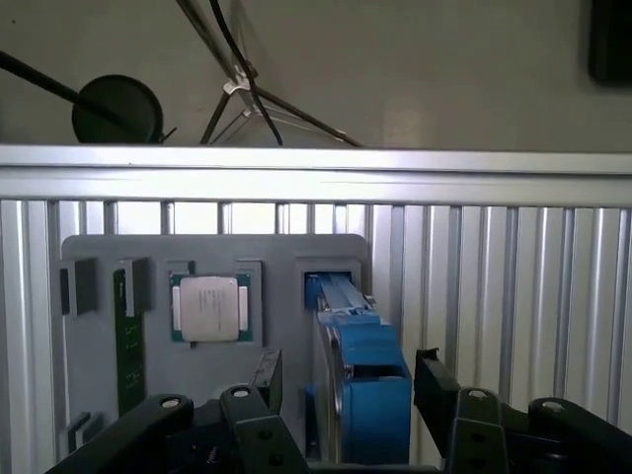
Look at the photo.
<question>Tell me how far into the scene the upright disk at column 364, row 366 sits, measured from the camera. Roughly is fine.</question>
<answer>12 centimetres.</answer>
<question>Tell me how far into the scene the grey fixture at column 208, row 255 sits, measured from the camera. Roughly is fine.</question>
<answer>26 centimetres.</answer>
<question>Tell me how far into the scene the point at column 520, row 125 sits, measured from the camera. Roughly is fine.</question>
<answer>108 centimetres.</answer>
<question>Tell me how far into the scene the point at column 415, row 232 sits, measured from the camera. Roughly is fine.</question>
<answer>28 centimetres.</answer>
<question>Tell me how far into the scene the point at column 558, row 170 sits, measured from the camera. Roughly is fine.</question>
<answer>28 centimetres.</answer>
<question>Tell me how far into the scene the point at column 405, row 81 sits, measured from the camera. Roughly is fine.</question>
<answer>107 centimetres.</answer>
